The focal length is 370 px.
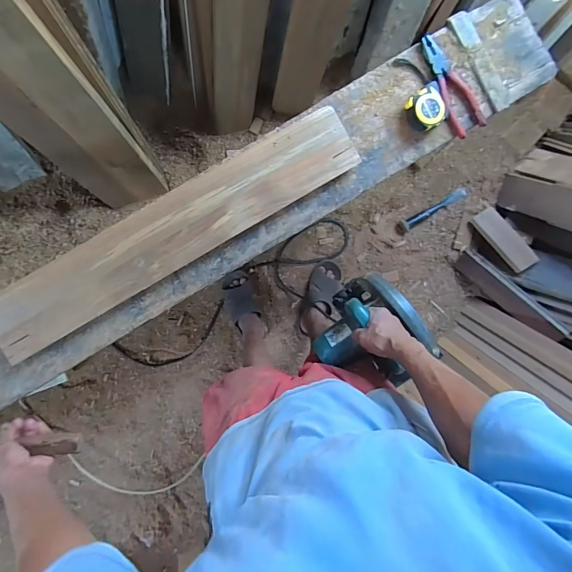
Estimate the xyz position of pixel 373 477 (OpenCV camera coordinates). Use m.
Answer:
(0.069, 0.154, 0.334)

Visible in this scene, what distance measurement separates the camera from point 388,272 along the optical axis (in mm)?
1321

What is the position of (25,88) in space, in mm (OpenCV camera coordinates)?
(-464, -352, 573)

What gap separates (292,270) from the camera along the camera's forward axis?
4.200 ft

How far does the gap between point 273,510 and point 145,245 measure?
413mm

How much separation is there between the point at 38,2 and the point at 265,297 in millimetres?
976

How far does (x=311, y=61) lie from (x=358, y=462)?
897 millimetres

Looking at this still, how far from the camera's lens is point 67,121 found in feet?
2.198

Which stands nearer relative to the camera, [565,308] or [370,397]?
[370,397]

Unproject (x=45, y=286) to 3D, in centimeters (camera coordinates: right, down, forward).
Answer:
(-39.7, -0.3, 57.1)

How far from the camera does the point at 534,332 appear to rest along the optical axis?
1.201 m

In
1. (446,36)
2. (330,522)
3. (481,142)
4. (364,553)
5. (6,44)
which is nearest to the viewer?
(364,553)

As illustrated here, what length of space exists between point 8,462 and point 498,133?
1467mm

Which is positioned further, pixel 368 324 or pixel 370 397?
pixel 368 324

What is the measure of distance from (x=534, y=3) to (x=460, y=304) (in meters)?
0.891

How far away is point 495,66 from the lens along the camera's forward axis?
661mm

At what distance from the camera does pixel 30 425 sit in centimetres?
60.7

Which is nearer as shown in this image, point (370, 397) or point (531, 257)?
point (370, 397)

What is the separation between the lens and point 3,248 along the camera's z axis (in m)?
0.894

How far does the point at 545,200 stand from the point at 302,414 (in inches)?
42.42

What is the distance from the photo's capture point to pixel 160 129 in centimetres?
99.1

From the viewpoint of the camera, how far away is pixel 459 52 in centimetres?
64.7

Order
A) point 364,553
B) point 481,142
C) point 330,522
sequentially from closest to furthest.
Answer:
point 364,553
point 330,522
point 481,142
